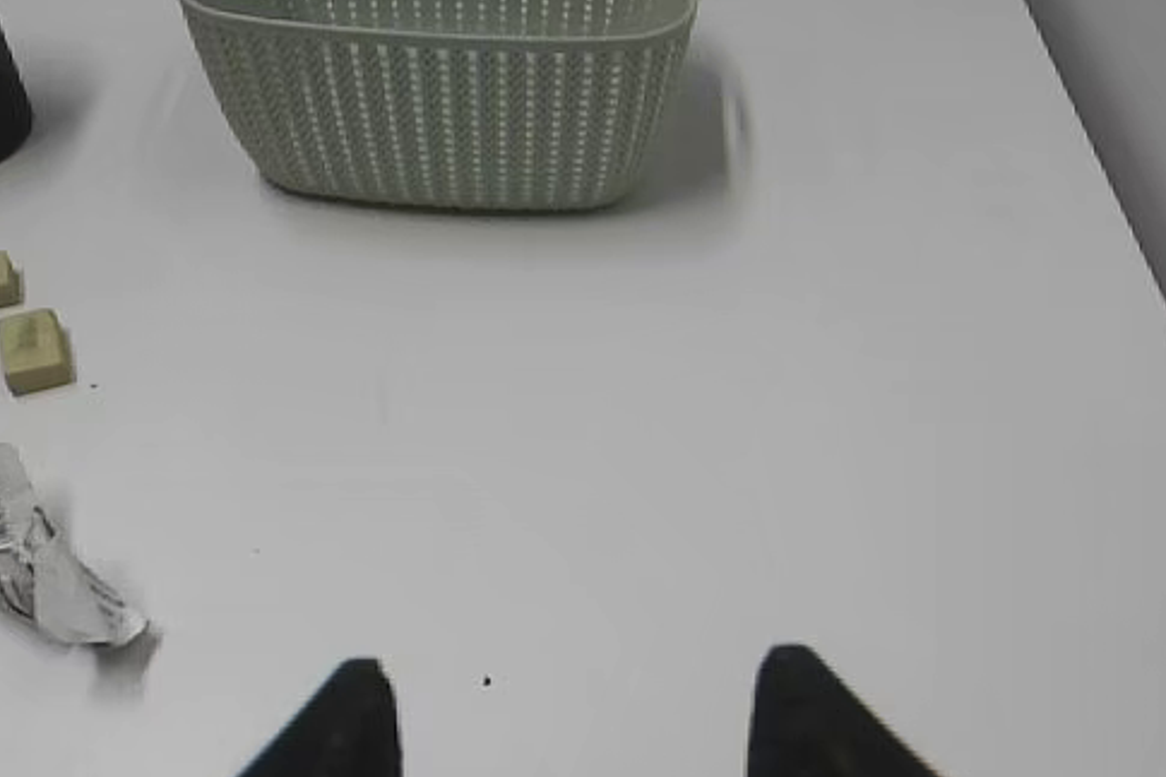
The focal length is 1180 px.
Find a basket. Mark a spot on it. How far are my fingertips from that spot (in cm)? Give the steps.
Where the fingertips would meet: pixel (580, 742), depth ≈ 12.1 cm
Basket: pixel (445, 85), depth ≈ 45.1 cm
Forward = object depth − fingertip depth = 45.1 − 12.1 = 33.0 cm
Right of the fingertips ≈ -5.4 cm
Down from the fingertips ≈ -18.1 cm
Distance = √(forward² + right² + down²) = √(33.0² + (-5.4)² + (-18.1)²) = 38.0 cm
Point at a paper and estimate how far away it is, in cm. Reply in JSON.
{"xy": [42, 566], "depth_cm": 37.7}
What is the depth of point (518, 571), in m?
0.398
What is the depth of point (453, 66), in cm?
44.4
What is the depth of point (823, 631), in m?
0.388
